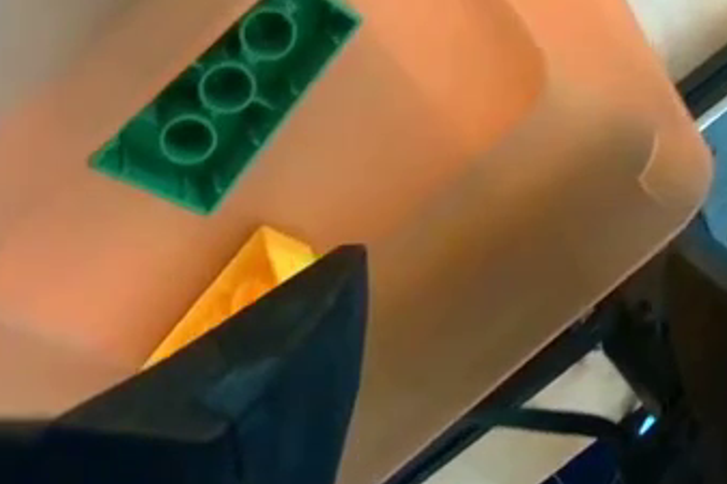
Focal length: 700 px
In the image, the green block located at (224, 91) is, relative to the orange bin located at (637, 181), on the left.
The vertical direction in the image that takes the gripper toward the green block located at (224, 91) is up.
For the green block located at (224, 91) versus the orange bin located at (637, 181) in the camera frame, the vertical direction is up.
